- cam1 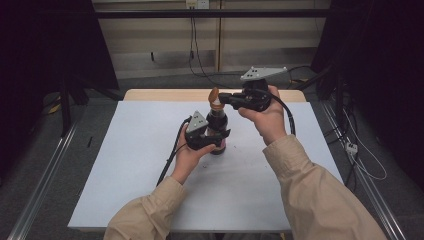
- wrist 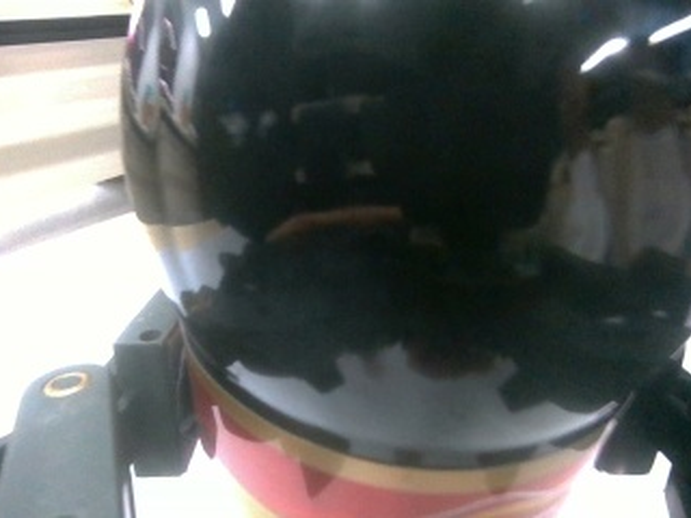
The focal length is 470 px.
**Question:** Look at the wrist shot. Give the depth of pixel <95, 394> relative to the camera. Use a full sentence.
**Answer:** Along the camera's viewing axis, pixel <95, 394> is 2.7 inches out.

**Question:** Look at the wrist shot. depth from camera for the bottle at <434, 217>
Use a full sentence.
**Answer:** The camera is separated from the bottle at <434, 217> by 1.8 inches.

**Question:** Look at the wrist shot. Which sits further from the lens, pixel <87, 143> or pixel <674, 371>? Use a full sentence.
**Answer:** Comparing how far pixel <674, 371> and pixel <87, 143> are from the camera, the farther is pixel <87, 143>.

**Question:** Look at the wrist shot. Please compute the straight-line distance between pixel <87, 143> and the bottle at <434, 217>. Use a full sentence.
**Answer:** Pixel <87, 143> and the bottle at <434, 217> sit about 61.9 inches from each other.

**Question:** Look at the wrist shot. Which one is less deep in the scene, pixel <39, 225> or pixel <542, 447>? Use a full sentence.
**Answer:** Of pixel <39, 225> and pixel <542, 447>, the lower depth value goes to pixel <542, 447>.

